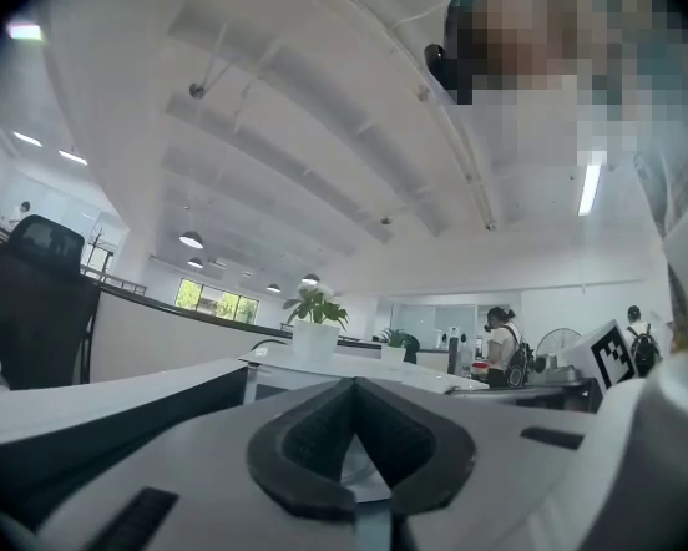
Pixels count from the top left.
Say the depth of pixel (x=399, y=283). 416.7 centimetres
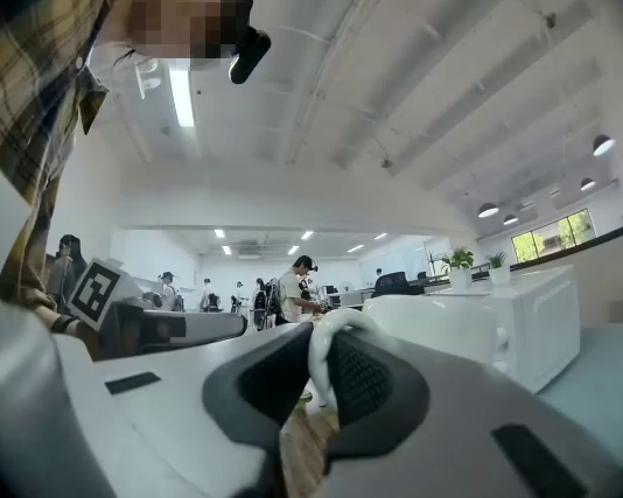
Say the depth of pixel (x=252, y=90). 168.1 centimetres
